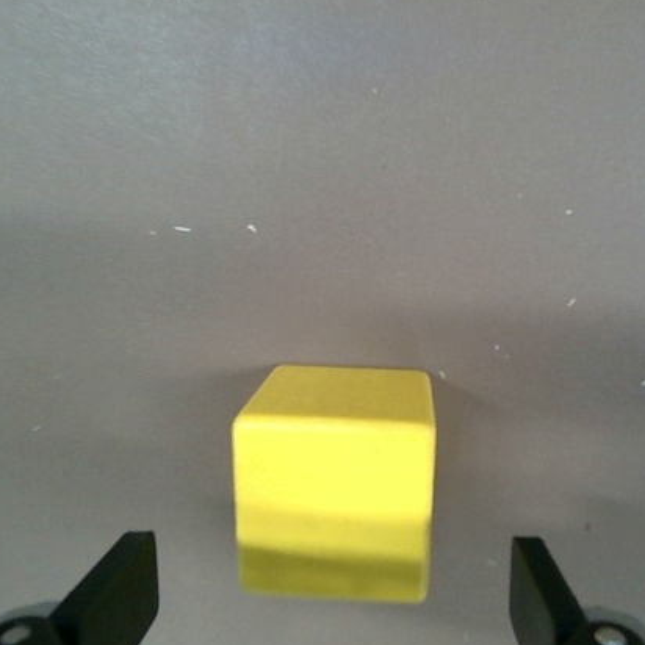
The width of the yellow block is 2 inches.
